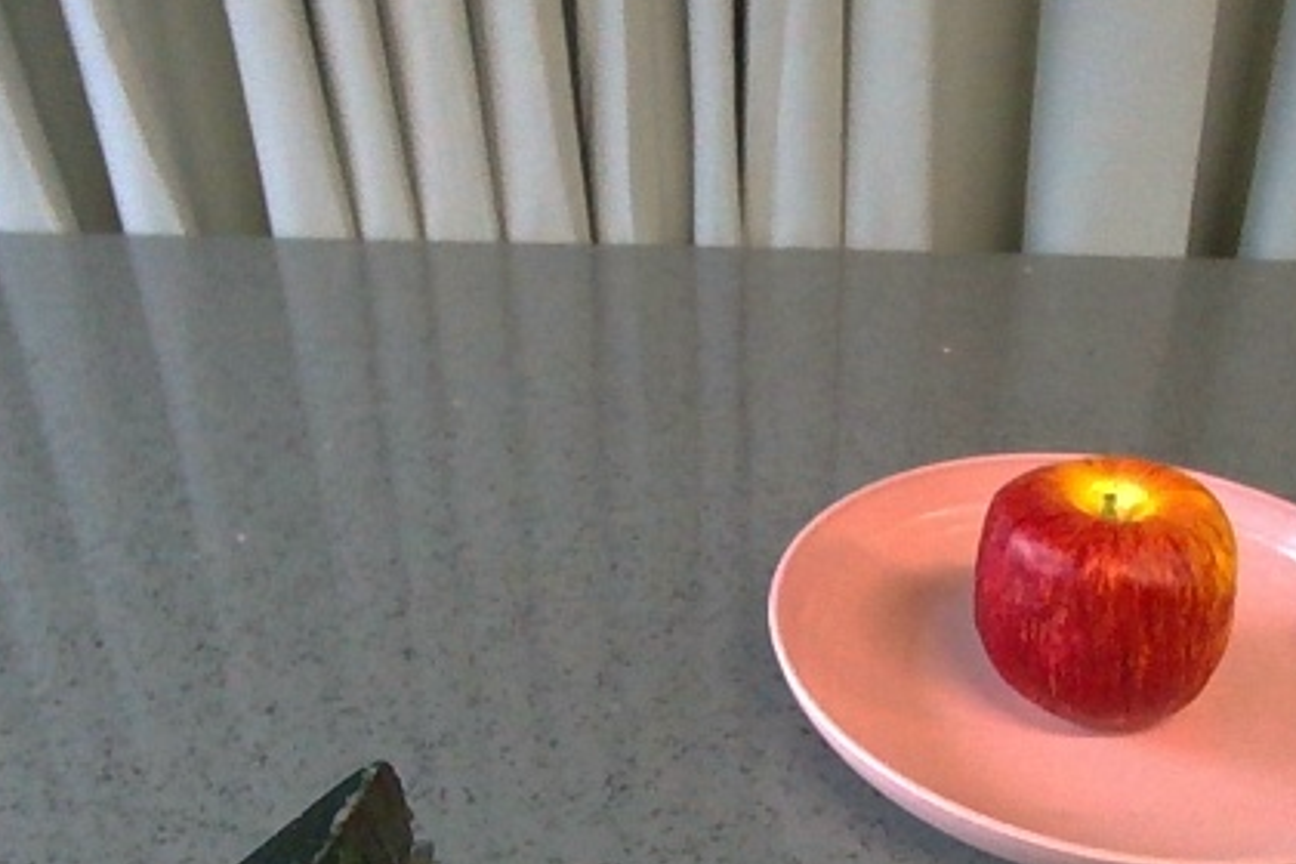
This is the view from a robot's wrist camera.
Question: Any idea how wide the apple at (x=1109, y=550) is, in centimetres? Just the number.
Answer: 6.6

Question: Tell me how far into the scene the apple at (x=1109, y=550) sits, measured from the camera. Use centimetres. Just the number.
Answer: 30.4

